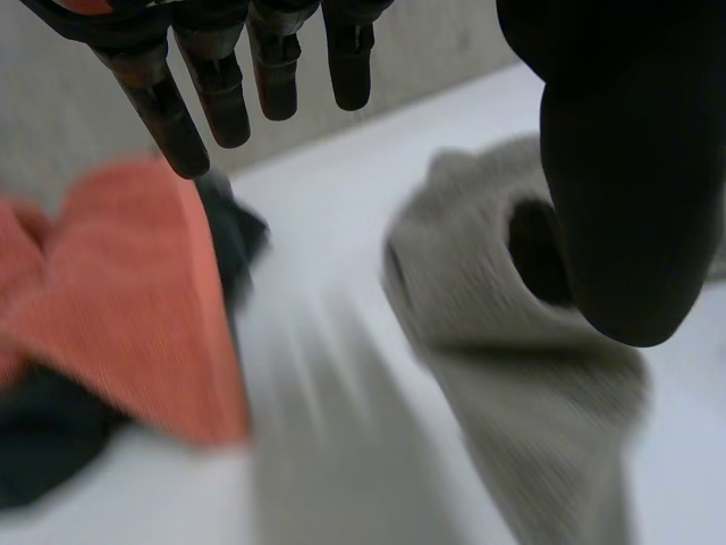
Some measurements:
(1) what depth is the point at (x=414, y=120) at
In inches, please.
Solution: I'd estimate 27.1 in.
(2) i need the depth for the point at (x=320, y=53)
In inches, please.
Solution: Close to 27.7 in.
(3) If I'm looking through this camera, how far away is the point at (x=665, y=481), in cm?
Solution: Roughly 18.3 cm from the viewpoint.
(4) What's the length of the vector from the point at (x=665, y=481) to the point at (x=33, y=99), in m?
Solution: The distance is about 0.799 m.
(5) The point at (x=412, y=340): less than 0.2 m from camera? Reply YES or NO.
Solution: NO
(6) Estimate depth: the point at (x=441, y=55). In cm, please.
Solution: 76.2 cm, roughly.
